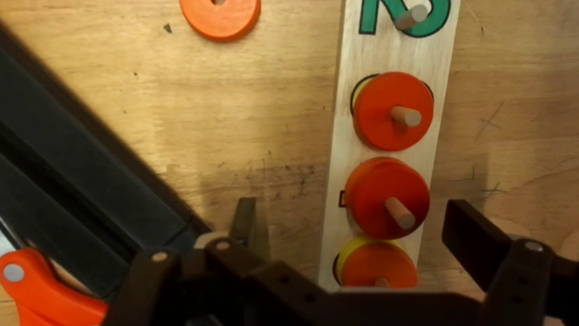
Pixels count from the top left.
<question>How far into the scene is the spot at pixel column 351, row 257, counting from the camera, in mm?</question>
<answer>Roughly 176 millimeters.</answer>
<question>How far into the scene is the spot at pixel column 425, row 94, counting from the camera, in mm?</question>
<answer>Roughly 161 millimeters.</answer>
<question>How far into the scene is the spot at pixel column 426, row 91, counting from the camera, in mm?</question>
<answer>Roughly 161 millimeters.</answer>
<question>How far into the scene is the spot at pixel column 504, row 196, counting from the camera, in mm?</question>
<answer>Roughly 199 millimeters.</answer>
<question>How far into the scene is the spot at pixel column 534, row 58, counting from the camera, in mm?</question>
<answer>Roughly 183 millimeters.</answer>
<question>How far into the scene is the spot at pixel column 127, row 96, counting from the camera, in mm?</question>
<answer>Roughly 178 millimeters.</answer>
